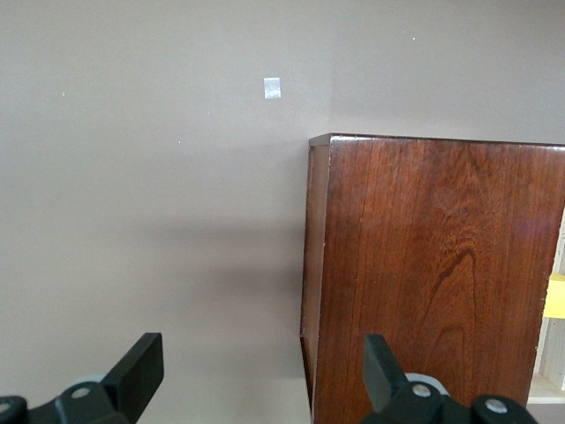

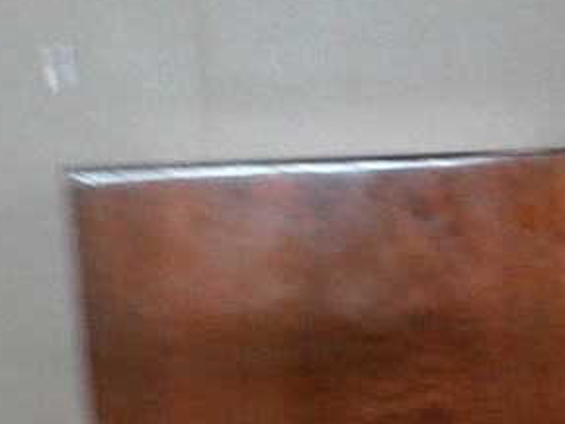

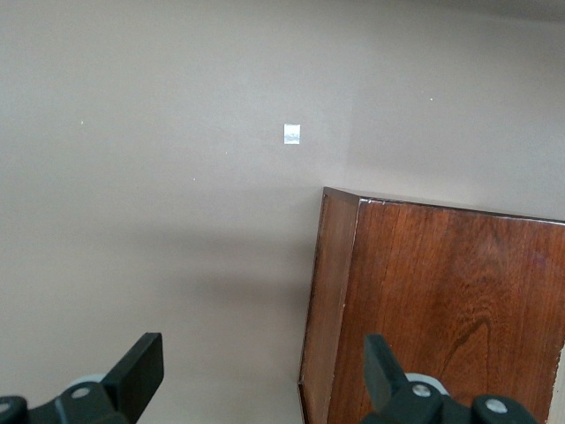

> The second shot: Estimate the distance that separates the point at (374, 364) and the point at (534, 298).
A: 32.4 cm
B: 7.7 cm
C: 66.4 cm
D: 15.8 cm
B
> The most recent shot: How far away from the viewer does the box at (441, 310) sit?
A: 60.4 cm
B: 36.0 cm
B
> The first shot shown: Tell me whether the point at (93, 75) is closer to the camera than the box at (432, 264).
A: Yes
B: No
B
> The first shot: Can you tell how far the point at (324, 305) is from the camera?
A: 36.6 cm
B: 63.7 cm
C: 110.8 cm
A
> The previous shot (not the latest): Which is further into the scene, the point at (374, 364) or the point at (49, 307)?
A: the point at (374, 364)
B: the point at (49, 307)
B
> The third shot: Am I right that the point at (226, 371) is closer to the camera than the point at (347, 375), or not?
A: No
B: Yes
A
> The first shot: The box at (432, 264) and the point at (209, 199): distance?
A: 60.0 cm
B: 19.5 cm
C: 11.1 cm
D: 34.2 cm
D
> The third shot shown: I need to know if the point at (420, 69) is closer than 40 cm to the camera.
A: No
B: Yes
A
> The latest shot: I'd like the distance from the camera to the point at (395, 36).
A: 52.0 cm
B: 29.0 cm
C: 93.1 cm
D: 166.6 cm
A
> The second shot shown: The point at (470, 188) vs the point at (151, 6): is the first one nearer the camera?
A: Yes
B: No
A
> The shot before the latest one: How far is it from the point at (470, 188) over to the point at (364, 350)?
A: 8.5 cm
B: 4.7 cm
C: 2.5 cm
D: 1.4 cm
A
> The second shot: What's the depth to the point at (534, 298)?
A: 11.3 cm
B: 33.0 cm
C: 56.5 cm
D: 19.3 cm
B
